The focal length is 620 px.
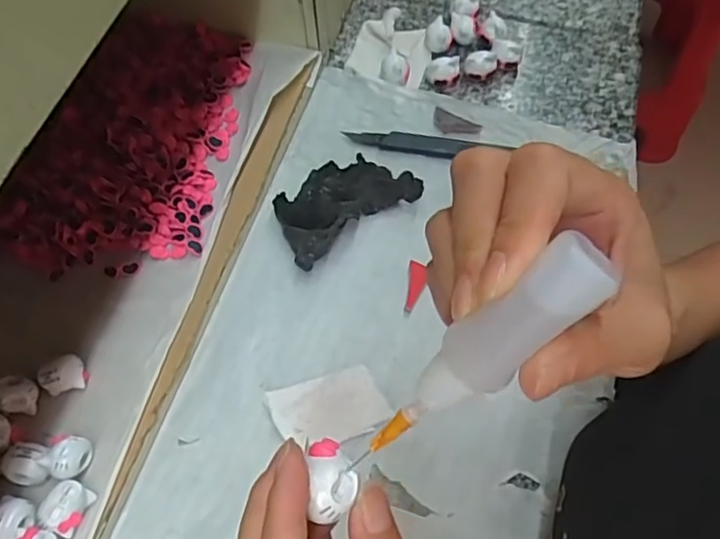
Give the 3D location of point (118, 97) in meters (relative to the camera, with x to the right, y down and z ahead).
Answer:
(-0.180, -0.128, 0.459)

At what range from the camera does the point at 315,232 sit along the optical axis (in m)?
0.412

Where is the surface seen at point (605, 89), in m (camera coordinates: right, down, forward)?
(0.196, -0.145, 0.494)

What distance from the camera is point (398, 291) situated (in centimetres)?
41.1

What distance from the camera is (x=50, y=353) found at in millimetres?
378

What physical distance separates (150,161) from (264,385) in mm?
175

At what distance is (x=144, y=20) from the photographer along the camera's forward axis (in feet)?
1.587

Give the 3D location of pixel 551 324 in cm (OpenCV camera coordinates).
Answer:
(4.8, 1.4, 15.4)

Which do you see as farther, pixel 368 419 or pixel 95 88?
pixel 95 88

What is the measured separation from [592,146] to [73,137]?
380 mm

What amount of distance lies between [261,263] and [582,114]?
0.275 m

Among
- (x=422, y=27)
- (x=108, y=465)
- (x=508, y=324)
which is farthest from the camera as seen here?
(x=422, y=27)

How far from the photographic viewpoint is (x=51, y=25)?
49.5 cm

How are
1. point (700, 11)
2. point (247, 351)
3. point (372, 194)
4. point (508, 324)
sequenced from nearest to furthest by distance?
point (508, 324) < point (247, 351) < point (372, 194) < point (700, 11)

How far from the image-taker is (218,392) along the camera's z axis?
377 mm

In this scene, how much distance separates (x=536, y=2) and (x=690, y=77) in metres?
1.251

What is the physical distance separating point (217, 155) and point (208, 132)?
1.9 cm

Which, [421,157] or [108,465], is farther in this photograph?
[421,157]

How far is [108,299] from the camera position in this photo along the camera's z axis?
1.298 ft

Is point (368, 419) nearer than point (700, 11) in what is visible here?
Yes

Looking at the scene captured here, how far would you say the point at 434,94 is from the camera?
48.6cm

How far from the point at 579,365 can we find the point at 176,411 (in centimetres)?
27.5

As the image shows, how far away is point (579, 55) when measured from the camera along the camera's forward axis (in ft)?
1.675
